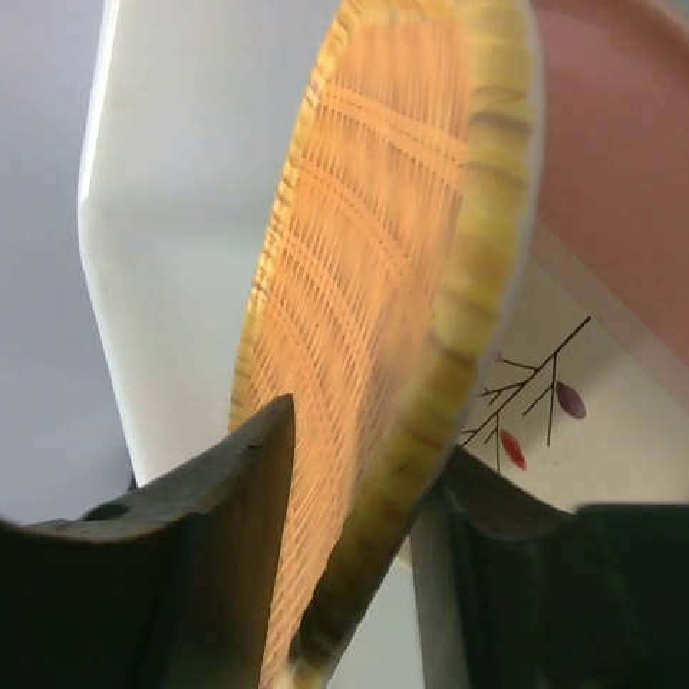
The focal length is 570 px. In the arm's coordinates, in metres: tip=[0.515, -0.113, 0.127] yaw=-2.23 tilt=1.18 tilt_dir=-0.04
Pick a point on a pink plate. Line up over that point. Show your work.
Pink plate: pixel (633, 381)
Going straight down, the gripper lands at: (503, 396)
Gap right in the picture: about 0.042 m
Gap up in the picture: about 0.008 m
Picture right, in the arm's axes = (cos(yaw), sin(yaw)) = (cos(-2.23), sin(-2.23)) = (-0.612, -0.790)
Picture up, in the arm's axes = (-sin(yaw), cos(yaw)) = (0.790, -0.612)
Move = gap right * picture right + gap up * picture up = 0.042 * (-0.612, -0.790) + 0.008 * (0.790, -0.612) = (-0.019, -0.038) m
Target = tip + move = (0.515, -0.113) + (-0.019, -0.038) = (0.496, -0.151) m
Distance to move = sqrt((-0.019)^2 + (-0.038)^2) = 0.042 m
Lined up already (within 0.02 m)? 0.042 >= 0.02, so no
